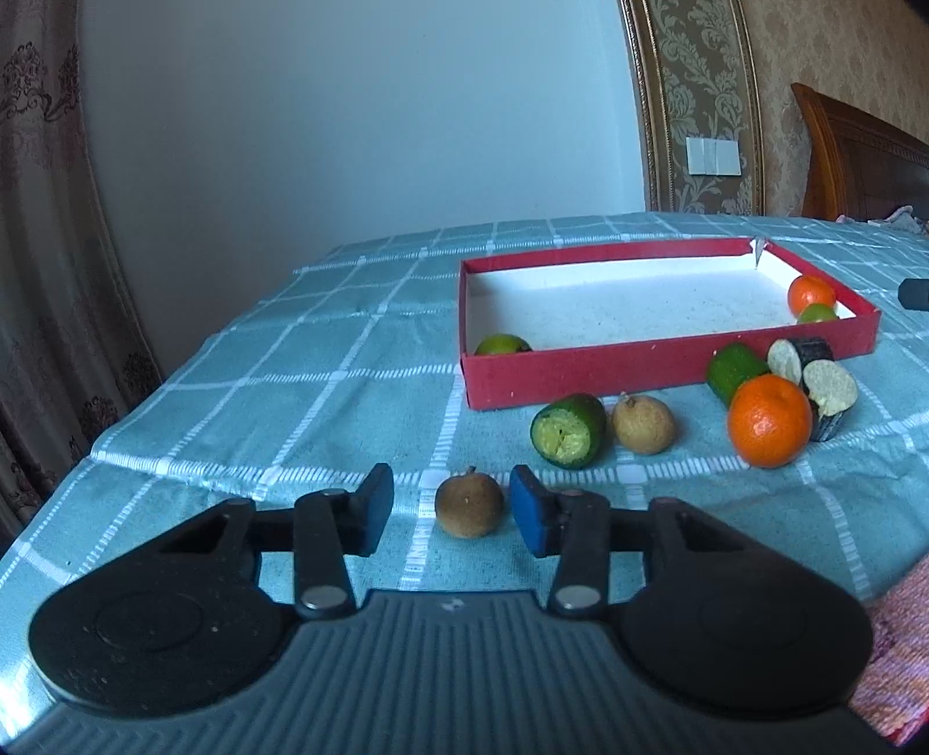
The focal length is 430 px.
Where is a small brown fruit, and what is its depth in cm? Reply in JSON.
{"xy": [469, 502], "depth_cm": 15.4}
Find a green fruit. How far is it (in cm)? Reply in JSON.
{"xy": [569, 431], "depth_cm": 18.3}
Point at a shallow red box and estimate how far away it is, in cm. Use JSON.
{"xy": [637, 315], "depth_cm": 30.6}
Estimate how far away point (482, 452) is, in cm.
20.8
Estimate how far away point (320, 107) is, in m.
0.74
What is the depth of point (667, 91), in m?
0.72
